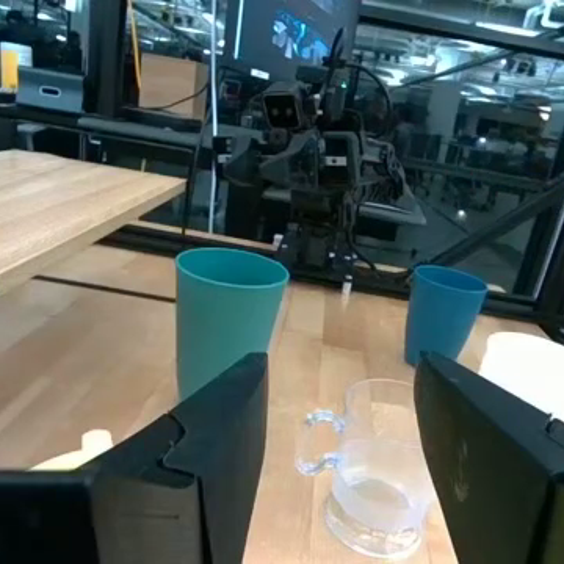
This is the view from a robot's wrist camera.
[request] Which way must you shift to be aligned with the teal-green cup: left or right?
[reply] Left.
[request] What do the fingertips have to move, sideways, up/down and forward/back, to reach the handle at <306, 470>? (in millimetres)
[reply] Left: 6 millimeters, down: 190 millimeters, forward: 197 millimeters.
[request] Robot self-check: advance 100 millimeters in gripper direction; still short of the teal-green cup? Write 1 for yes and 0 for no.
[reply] 1
